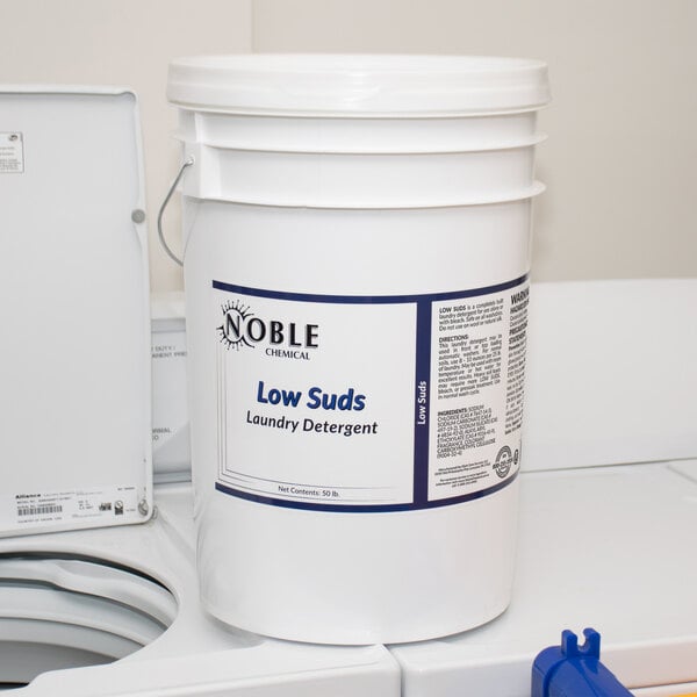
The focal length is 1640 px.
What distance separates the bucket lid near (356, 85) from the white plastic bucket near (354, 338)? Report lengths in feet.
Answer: 0.7 feet
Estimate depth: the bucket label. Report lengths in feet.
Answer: 4.4 feet
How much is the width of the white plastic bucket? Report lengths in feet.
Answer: 0.9 feet
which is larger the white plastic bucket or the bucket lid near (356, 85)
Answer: the white plastic bucket
